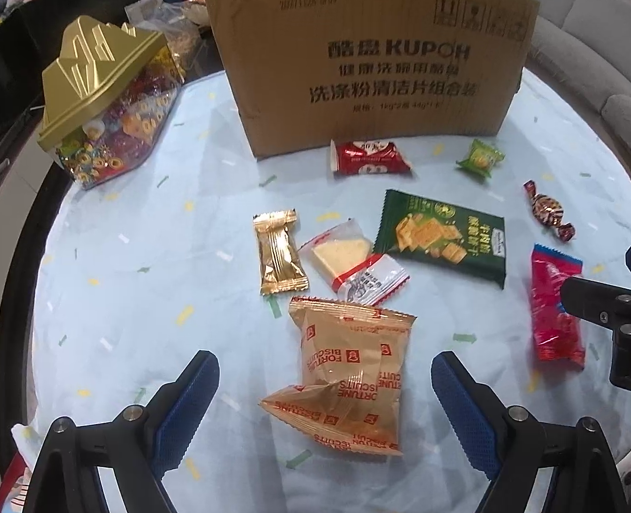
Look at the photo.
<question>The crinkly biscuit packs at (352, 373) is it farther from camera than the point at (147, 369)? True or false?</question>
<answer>False.</answer>
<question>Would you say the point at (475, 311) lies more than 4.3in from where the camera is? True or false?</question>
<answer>True.</answer>
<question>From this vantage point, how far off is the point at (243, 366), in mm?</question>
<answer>I'd say 153mm.</answer>
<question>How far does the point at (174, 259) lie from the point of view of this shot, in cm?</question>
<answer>Approximately 19.4cm.</answer>
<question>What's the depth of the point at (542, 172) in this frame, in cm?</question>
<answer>Its depth is about 19.9cm.</answer>
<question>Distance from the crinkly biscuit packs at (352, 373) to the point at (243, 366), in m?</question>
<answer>It's about 0.072m.</answer>
